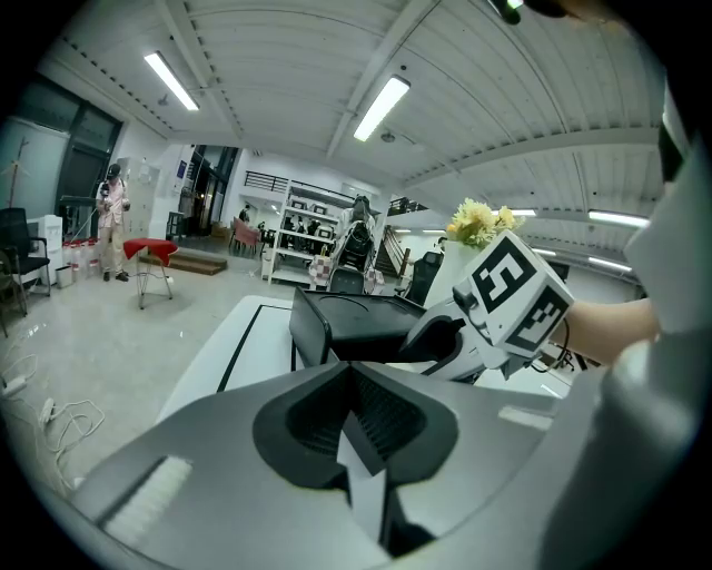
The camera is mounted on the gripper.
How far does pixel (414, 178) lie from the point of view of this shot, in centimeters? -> 329.3
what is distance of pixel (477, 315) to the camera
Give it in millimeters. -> 137
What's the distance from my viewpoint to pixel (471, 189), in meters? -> 2.894
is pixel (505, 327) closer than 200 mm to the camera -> Yep.
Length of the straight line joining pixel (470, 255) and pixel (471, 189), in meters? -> 3.965
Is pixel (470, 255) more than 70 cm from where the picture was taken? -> Nope.
